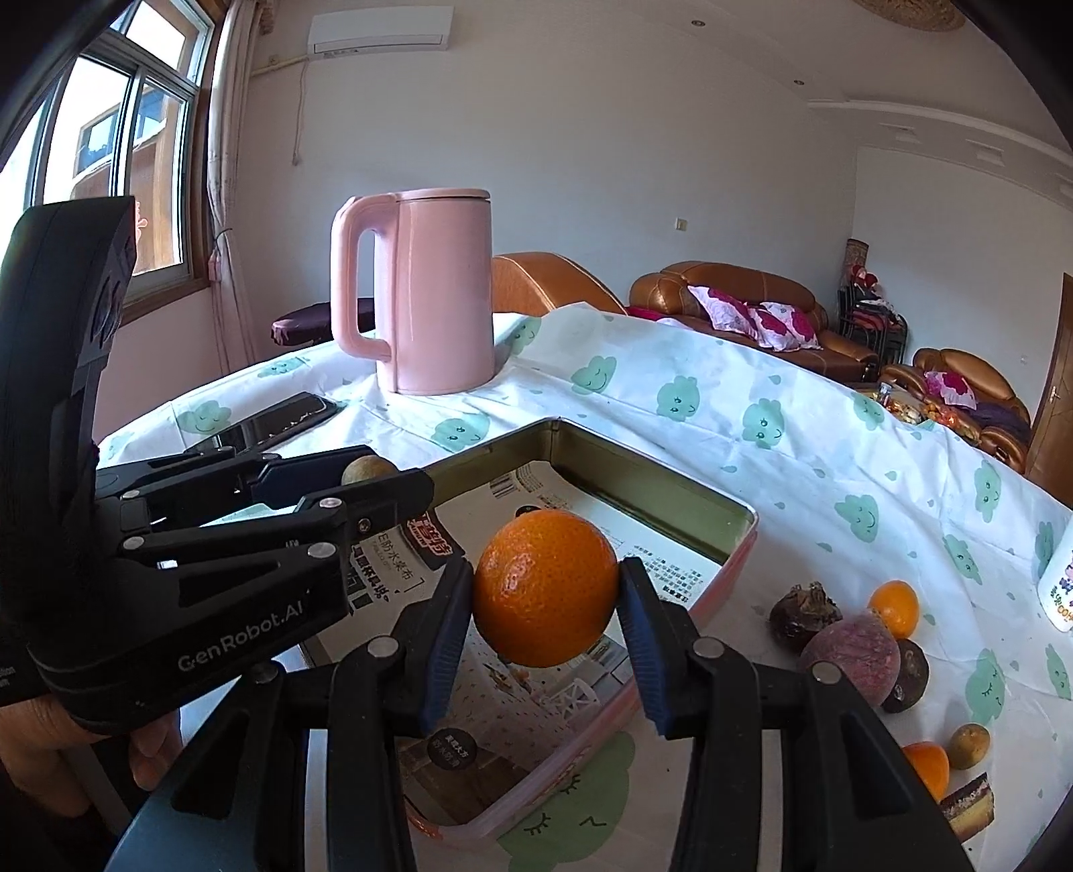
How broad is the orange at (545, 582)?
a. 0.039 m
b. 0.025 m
a
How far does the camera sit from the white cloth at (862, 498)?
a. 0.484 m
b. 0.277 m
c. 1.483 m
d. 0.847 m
b
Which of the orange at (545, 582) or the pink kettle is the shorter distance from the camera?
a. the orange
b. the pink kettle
a
